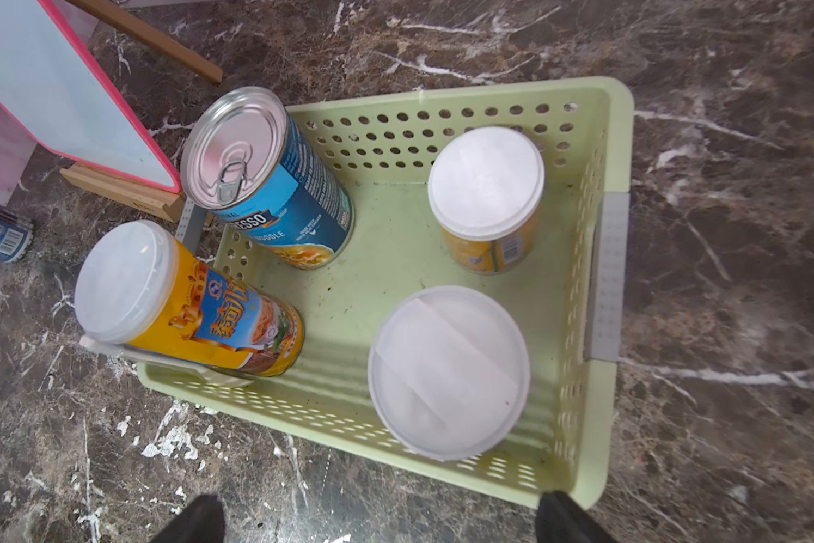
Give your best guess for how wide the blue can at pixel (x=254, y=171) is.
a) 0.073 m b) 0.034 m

a

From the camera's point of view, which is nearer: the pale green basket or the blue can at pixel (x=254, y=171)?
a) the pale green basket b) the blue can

b

